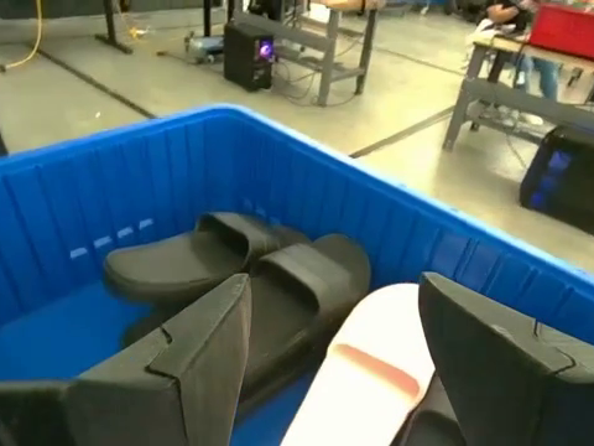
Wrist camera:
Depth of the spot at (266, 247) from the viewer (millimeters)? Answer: Around 489 mm.
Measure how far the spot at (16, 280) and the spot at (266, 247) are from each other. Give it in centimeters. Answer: I get 29.9 cm.
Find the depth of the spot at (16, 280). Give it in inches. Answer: I'd say 19.0 in.
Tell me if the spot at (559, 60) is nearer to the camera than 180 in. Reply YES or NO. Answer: YES.
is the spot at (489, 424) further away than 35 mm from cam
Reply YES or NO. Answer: YES.
